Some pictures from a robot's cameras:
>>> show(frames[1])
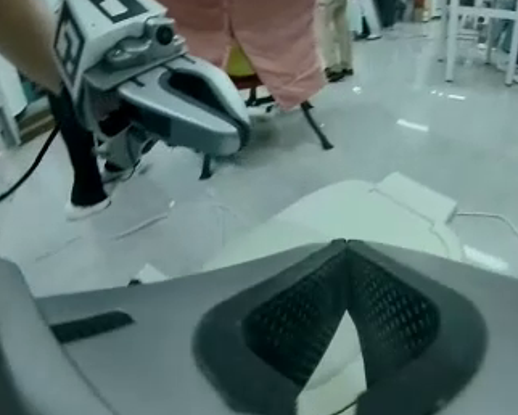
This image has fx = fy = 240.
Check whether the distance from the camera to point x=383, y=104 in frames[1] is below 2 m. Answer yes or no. Yes
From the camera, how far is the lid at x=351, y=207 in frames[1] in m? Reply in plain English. The lid at x=351, y=207 in frames[1] sits 0.289 m from the camera.
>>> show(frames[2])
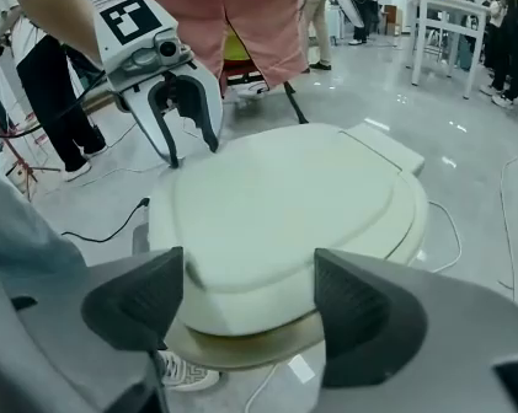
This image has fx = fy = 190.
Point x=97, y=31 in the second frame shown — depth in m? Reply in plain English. Along the camera's viewing axis, point x=97, y=31 in the second frame shown is 0.094 m out.
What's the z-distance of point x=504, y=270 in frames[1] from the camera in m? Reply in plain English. By my estimate, point x=504, y=270 in frames[1] is 0.464 m from the camera.
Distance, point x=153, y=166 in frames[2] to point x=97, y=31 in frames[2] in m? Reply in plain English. The real-world distance between point x=153, y=166 in frames[2] and point x=97, y=31 in frames[2] is approximately 0.921 m.
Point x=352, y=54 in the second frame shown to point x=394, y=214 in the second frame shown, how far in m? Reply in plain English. Point x=352, y=54 in the second frame shown and point x=394, y=214 in the second frame shown sit about 3.050 m from each other.
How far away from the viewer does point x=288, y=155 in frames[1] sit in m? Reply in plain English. Looking through the camera, point x=288, y=155 in frames[1] is about 1.131 m away.
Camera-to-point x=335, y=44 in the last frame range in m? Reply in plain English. The range from the camera to point x=335, y=44 in the last frame is 2.457 m.
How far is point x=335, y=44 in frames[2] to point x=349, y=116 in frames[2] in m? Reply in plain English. Between point x=335, y=44 in frames[2] and point x=349, y=116 in frames[2], the distance is 2.951 m.
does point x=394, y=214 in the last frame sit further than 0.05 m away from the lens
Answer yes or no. Yes
